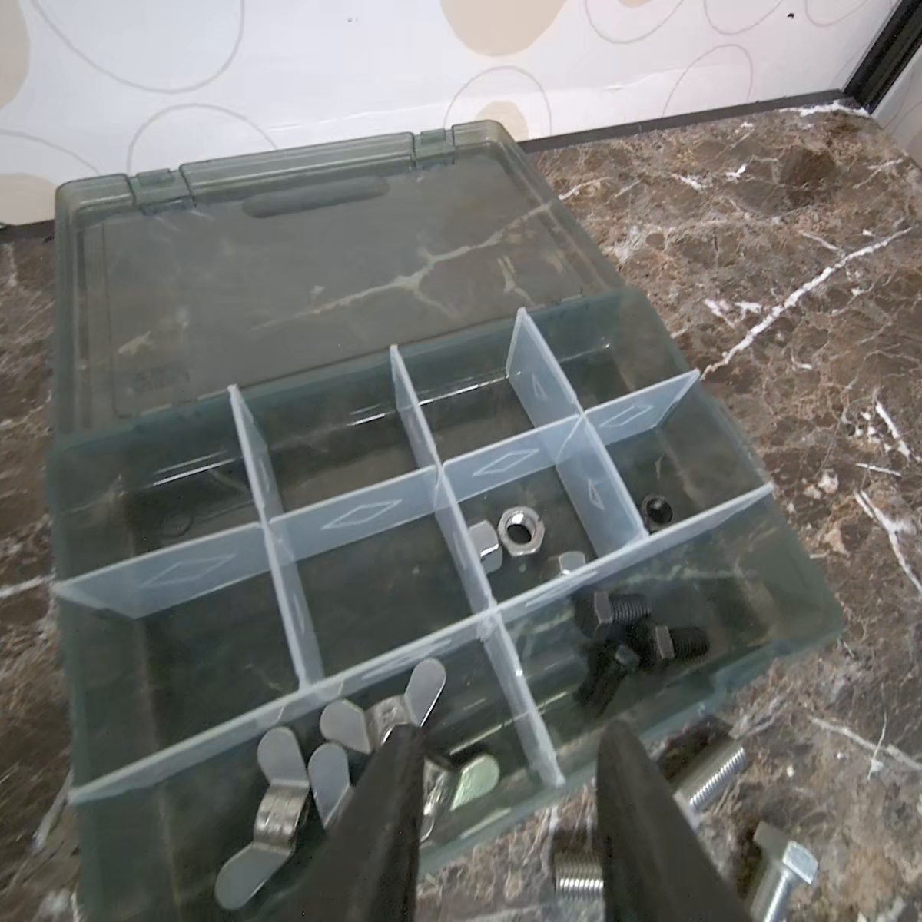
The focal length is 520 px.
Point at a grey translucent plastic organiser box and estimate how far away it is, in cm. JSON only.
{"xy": [266, 532], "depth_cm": 20.1}
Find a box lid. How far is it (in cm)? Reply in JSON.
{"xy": [241, 270], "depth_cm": 32.5}
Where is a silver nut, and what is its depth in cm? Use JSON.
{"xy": [523, 529], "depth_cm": 27.5}
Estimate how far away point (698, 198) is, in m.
0.42
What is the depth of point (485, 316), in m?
0.34
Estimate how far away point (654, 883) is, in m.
0.06
